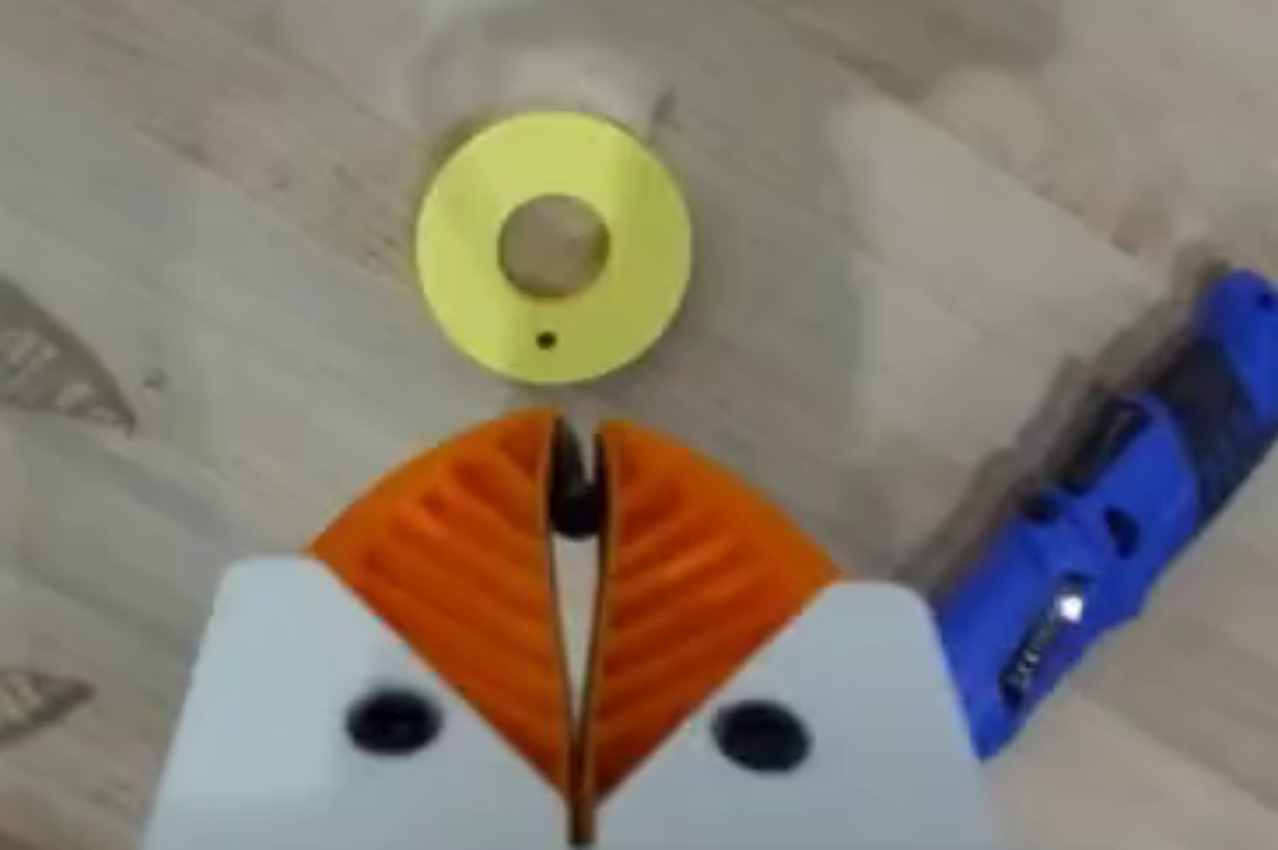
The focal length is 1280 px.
- the flat yellow disc how wide
Answer in millimeters. Leave out the unit.
= 87
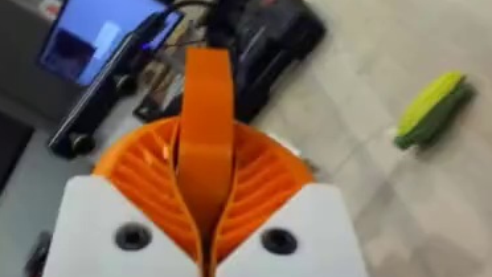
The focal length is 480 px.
- the yellow-green vegetable how wide
Answer in millimeters. Leave out the unit.
= 40
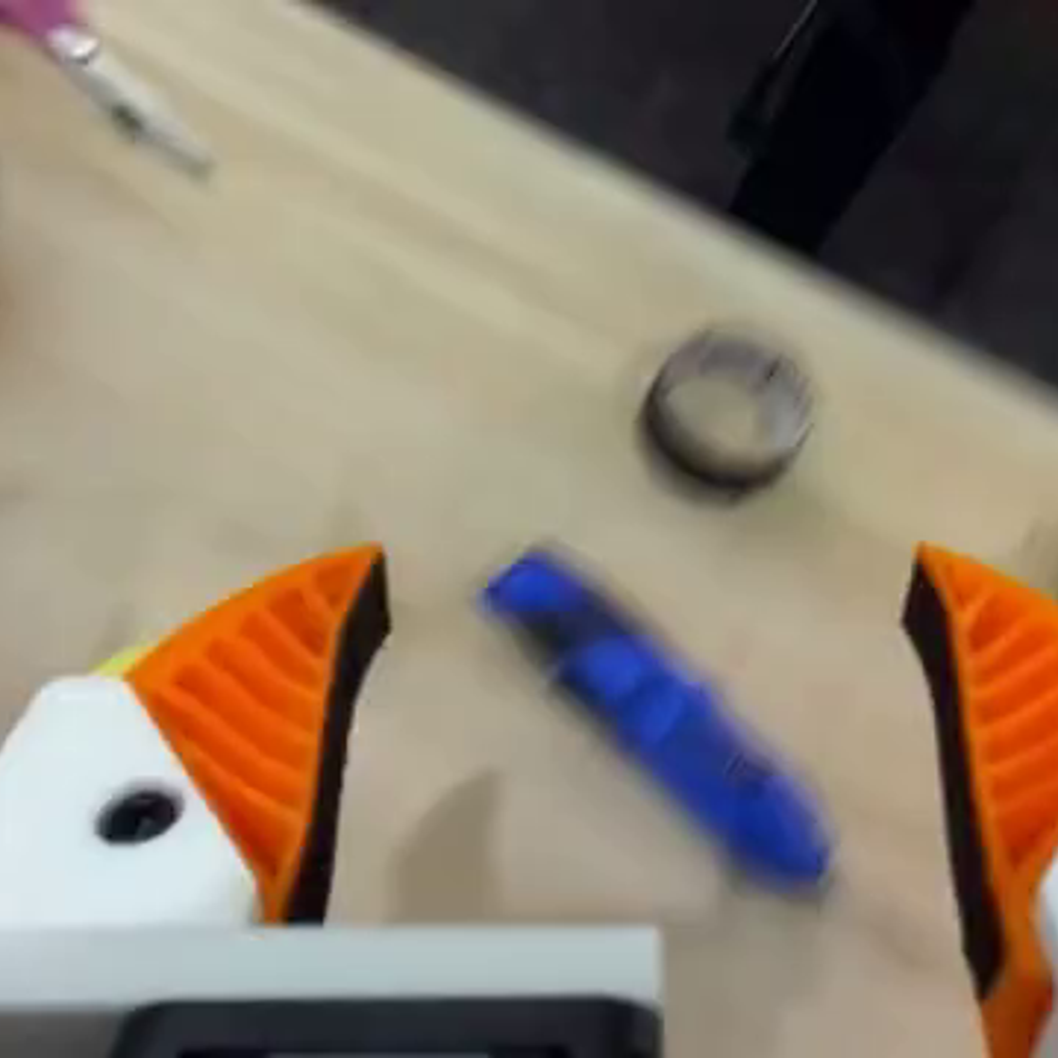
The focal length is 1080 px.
- the screwdriver how wide
Answer in millimeters. Leave out the unit.
= 53
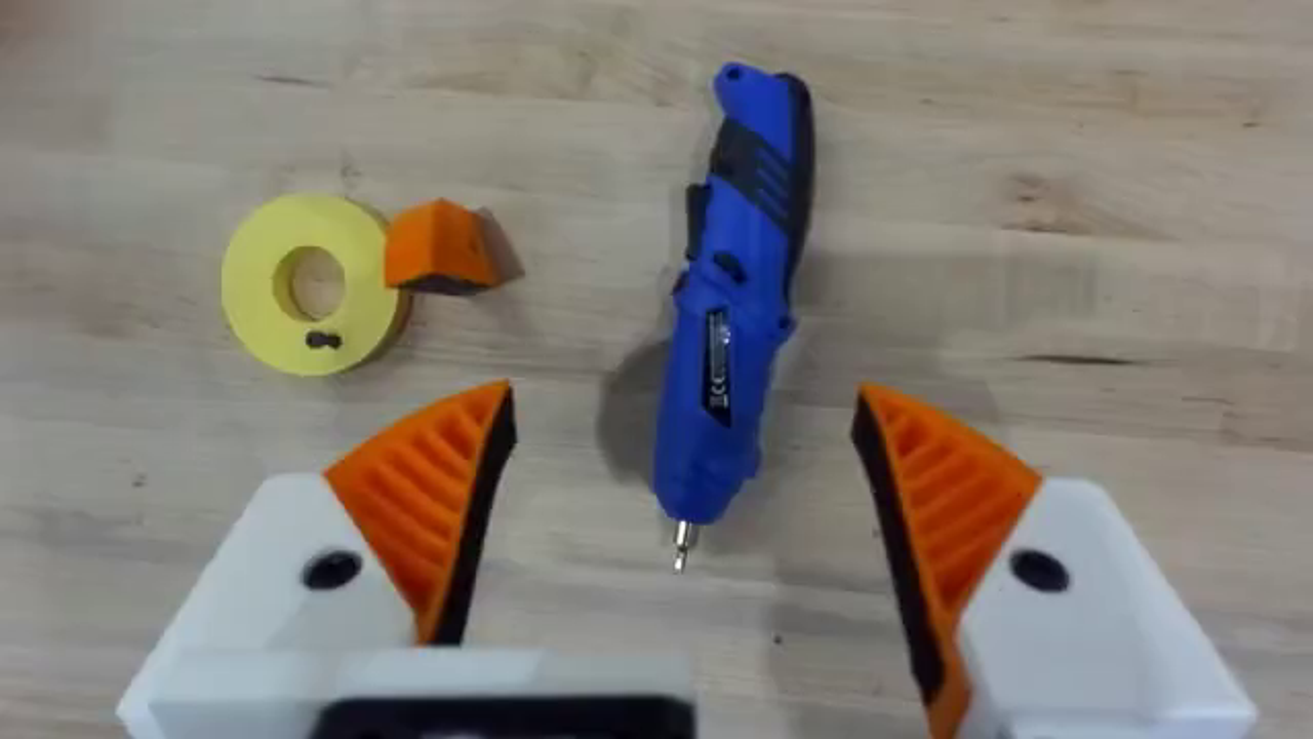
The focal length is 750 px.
- the blue screwdriver how wide
Answer in millimeters. Leave out the unit.
= 55
